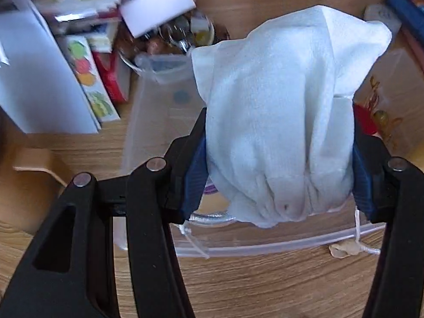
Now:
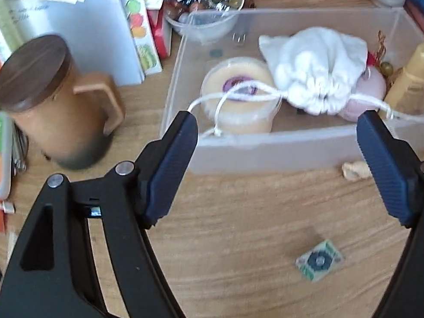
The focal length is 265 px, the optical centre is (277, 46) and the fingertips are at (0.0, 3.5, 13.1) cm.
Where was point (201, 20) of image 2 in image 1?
[159, 65]
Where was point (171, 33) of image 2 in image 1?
[129, 72]
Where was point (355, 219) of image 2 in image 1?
[342, 296]
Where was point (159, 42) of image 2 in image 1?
[113, 88]
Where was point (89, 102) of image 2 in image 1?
[35, 175]
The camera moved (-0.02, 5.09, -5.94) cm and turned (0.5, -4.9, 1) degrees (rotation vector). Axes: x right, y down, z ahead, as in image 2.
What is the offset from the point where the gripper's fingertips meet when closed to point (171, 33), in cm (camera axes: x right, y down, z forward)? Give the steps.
Match in image 1: (129, 72)
Lens distortion: too large to triangulate
Depth by eye ≈ 33.9 cm
Right of the camera ≈ -14.4 cm
Down from the camera ≈ -1.8 cm
Offset = (right, down, depth) − fingertips = (-14.4, -1.8, 33.9) − (0.0, 3.5, 13.1) = (-14.4, -5.3, 20.8) cm
Would closing now pinch that exact spot? no
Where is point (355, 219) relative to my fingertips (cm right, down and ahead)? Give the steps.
Match in image 1: (342, 296)
Lens distortion: too large to triangulate
Depth by eye ≈ 18.8 cm
Right of the camera ≈ 6.8 cm
Down from the camera ≈ 15.1 cm
Offset = (right, down, depth) − fingertips = (6.8, 15.1, 18.8) − (0.0, 3.5, 13.1) = (6.8, 11.6, 5.7) cm
Would closing now pinch that exact spot? no
